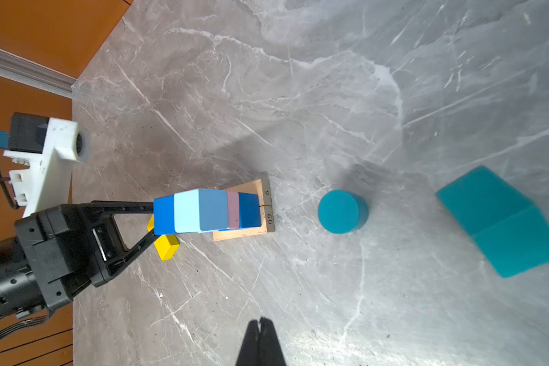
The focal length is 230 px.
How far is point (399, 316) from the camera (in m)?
0.167
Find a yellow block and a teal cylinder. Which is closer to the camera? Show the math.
Yellow block: pixel (167, 246), depth ≈ 31.4 cm
Teal cylinder: pixel (341, 212), depth ≈ 16.4 cm
Compare the depths: 16.4 < 31.4
Answer: teal cylinder
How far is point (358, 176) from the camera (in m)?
0.187
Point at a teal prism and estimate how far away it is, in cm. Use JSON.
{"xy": [498, 220], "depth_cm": 11.9}
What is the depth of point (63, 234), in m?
0.174
